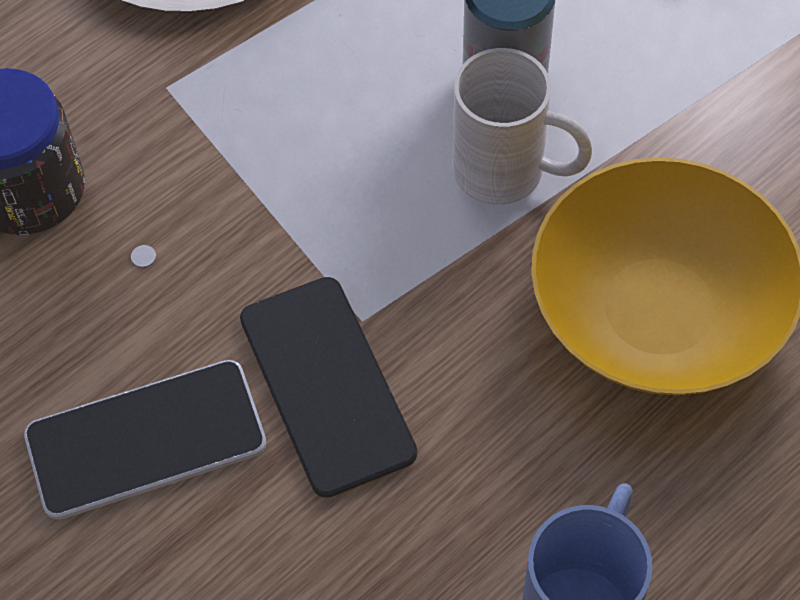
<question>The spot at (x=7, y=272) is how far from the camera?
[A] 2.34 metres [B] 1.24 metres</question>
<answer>[B] 1.24 metres</answer>
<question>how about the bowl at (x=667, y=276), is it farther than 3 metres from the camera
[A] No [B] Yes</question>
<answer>[A] No</answer>
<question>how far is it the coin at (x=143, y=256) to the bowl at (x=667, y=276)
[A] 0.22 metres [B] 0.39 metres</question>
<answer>[B] 0.39 metres</answer>
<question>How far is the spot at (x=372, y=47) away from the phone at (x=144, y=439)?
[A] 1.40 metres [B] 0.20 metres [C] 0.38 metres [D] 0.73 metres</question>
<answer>[C] 0.38 metres</answer>
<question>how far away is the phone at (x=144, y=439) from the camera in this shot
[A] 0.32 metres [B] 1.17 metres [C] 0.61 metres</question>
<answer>[B] 1.17 metres</answer>
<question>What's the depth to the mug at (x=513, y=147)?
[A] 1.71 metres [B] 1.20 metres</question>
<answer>[B] 1.20 metres</answer>
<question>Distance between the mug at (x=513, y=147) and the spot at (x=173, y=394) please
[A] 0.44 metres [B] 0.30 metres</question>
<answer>[B] 0.30 metres</answer>
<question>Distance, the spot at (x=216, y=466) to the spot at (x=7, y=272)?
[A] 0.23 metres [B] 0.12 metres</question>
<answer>[A] 0.23 metres</answer>
